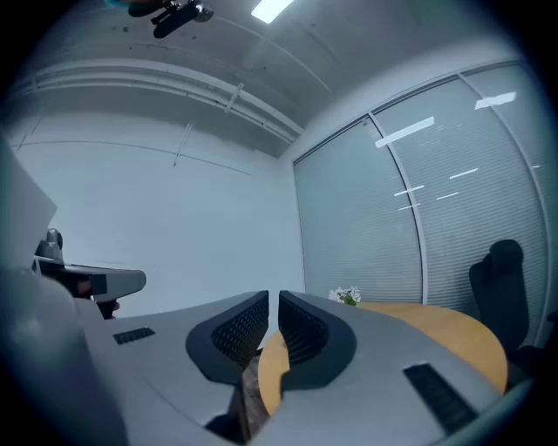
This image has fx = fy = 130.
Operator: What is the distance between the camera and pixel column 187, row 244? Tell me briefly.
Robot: 93.1 centimetres from the camera.
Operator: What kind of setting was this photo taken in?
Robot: An indoor office-like room
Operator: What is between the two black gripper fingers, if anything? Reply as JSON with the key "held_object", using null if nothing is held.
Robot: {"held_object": null}
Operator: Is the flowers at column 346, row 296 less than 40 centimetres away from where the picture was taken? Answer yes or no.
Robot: No
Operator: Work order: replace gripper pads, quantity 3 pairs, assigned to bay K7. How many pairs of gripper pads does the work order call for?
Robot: The work order calls for 3 pairs of gripper pads.
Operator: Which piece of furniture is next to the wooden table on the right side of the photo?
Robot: A dark high-backed chair is next to the wooden table.
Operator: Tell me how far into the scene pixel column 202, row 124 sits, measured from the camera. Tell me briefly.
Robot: Maybe 117.8 centimetres.
